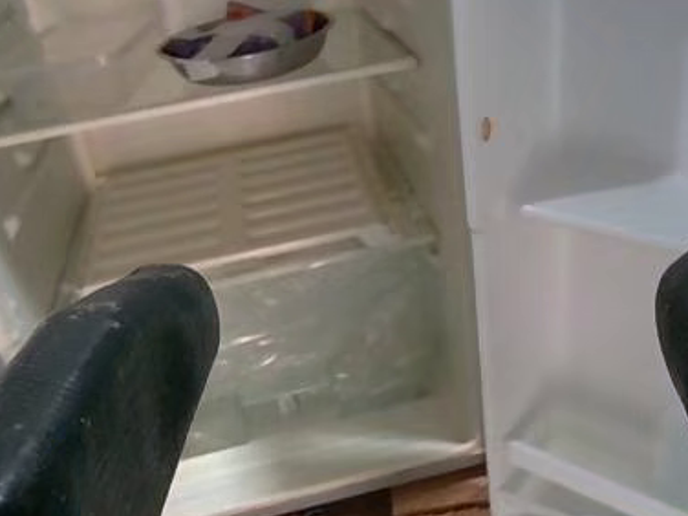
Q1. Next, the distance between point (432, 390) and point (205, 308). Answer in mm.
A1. 792mm.

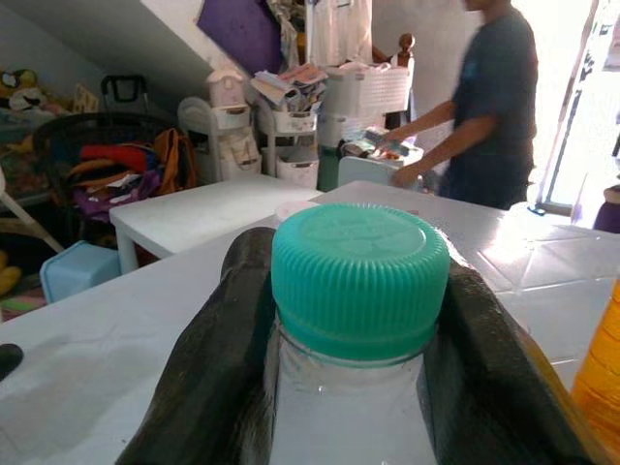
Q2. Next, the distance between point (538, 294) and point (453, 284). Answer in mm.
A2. 450mm.

